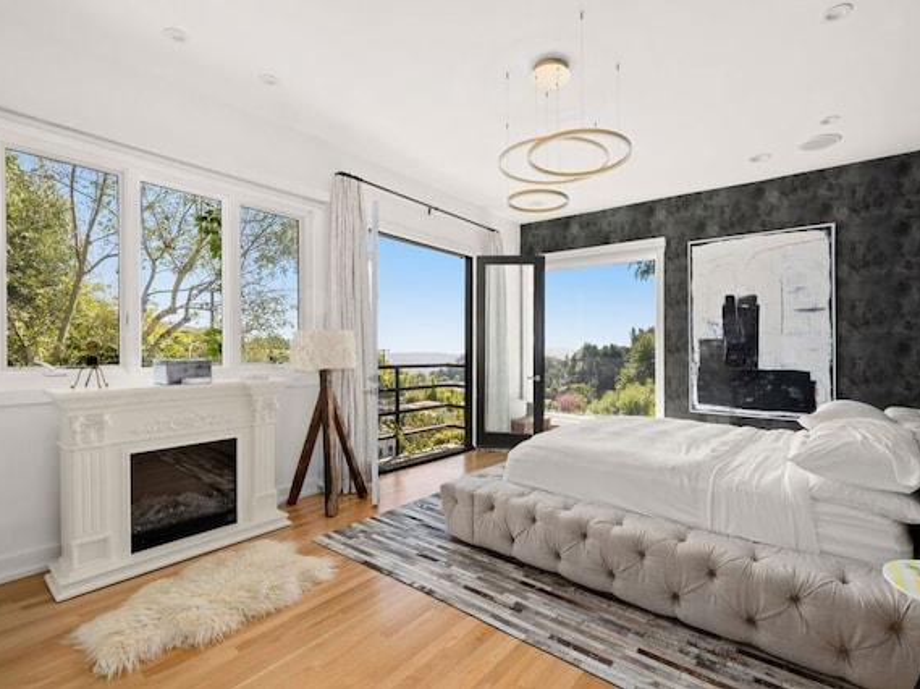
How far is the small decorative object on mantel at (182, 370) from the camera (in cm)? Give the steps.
Edges: (153, 372), (212, 371)
Real span ≈ 36.0 cm
Apparent span = √((212 - 153)² + (372 - 371)²) = 59 px
Focal length ≈ 460 px
Distance from the camera = focal length · real span / apparent span = 460 · 36.0 / 59 = 280.7 cm
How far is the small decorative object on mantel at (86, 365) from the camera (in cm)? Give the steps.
Edges: (89, 341), (89, 387)
Real span ≈ 26.3 cm
Apparent span = 387 - 341 = 46 px
Distance from the camera = focal length · real span / apparent span = 460 · 26.3 / 46 = 263.0 cm
